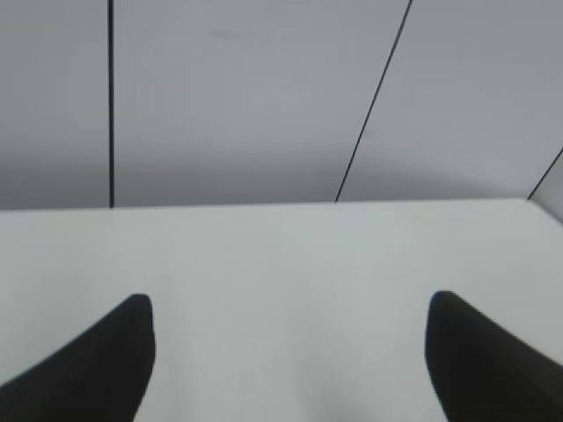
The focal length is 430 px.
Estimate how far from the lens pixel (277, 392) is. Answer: 36 cm.
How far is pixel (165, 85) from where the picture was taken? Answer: 51 cm.
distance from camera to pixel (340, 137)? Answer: 63 cm.
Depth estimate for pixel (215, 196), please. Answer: 63 cm.
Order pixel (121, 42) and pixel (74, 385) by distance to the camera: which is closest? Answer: Pixel (74, 385).
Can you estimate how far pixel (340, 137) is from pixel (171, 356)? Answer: 39 cm.
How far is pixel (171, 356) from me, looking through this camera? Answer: 37 cm.
